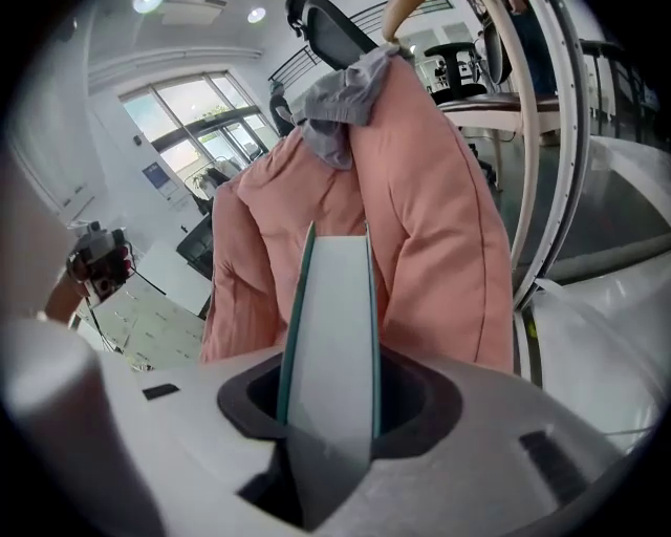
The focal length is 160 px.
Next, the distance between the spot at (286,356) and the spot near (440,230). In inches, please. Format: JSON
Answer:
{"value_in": 5.8}
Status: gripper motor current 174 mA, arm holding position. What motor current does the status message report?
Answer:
The gripper motor current is 174 mA.
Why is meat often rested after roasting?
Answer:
To help it keep its juices.
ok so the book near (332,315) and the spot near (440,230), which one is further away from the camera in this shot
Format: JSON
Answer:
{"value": "spot near (440,230)"}
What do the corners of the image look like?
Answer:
They are dark, as is common with a wide fisheye lens.
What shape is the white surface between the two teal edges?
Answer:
It looks like a long, narrow strip that tapers towards the top.
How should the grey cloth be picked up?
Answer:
Pinch a fold and lift gently.
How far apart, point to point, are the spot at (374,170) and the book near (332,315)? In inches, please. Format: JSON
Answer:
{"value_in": 7.5}
